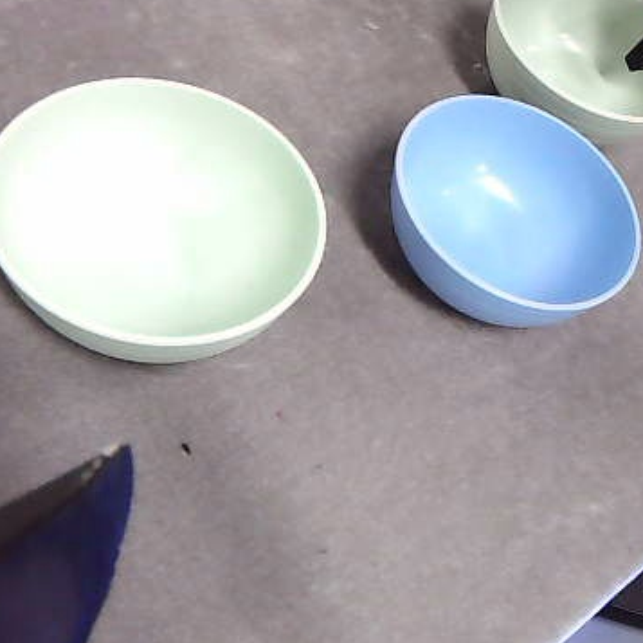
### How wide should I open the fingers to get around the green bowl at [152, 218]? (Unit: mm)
138

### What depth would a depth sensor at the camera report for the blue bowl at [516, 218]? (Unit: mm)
473

